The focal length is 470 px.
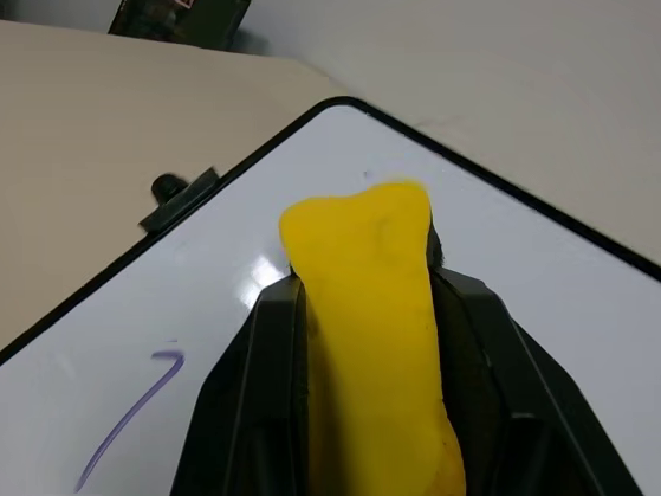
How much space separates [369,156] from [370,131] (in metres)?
0.012

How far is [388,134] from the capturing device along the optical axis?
16.9 centimetres

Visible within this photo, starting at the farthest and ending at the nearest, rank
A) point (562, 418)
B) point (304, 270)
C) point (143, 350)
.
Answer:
point (143, 350), point (304, 270), point (562, 418)

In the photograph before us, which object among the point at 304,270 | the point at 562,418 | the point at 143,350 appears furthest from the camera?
the point at 143,350

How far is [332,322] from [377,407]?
0.058 feet

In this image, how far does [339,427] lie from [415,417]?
1.3 cm

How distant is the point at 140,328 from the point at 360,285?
83 millimetres

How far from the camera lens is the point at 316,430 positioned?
81 millimetres

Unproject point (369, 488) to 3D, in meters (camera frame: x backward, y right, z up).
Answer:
(-0.074, 0.006, -0.038)

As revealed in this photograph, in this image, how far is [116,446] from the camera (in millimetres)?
126

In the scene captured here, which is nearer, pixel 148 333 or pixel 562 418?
pixel 562 418

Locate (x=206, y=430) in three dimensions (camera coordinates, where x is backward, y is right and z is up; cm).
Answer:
(-6.2, -1.7, -2.4)

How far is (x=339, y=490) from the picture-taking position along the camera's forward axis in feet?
0.247

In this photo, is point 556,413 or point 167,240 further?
point 167,240

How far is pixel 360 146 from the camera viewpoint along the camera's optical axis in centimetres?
16.9

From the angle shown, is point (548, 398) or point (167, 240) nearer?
point (548, 398)

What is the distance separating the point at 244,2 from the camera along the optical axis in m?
0.846

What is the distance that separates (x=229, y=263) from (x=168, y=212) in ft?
0.102

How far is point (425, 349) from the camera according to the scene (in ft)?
0.272

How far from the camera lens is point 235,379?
0.069 m

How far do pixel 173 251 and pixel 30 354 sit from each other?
52 millimetres

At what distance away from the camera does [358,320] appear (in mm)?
88

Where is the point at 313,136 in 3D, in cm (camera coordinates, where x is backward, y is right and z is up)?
(-17.5, -0.6, 4.2)
